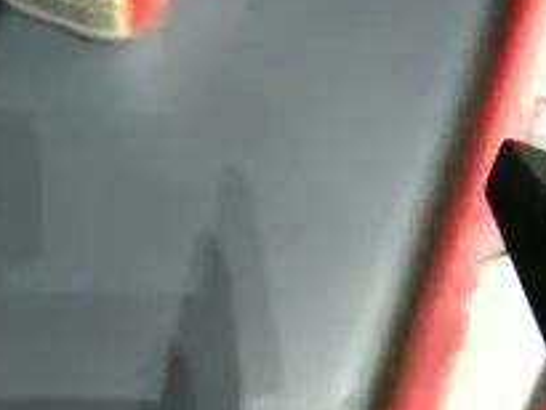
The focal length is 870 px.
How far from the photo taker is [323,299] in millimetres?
246

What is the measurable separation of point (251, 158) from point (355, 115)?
0.102 ft

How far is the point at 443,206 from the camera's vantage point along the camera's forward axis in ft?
0.84

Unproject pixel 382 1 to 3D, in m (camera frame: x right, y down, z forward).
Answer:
(0.030, -0.059, 0.262)

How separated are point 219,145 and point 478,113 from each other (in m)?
0.07

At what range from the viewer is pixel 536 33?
27.3 centimetres

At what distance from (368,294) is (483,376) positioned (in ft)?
0.13

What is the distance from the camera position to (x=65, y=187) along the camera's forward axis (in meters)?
0.25

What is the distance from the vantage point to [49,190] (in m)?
0.25

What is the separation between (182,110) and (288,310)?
65 mm

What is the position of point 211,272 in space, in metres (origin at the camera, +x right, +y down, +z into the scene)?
(-0.018, 0.019, 0.246)

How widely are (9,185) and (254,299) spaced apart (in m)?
0.08

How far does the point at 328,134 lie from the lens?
0.831 ft

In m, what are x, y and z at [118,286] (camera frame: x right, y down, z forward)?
(-0.044, 0.023, 0.244)

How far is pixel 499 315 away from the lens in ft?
0.86

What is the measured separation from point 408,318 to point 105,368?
8.4cm

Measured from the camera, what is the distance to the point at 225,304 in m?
0.24

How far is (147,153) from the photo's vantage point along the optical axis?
25.2cm
